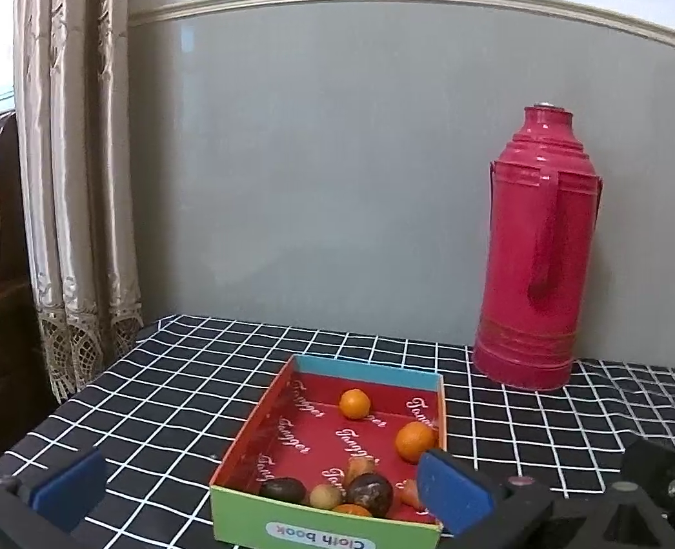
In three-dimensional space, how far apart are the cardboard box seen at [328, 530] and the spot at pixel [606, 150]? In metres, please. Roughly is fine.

0.66 metres

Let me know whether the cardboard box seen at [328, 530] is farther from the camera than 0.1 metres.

yes

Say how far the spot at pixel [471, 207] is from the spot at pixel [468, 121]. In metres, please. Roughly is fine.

0.13 metres

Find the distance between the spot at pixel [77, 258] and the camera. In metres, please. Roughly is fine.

0.67 metres

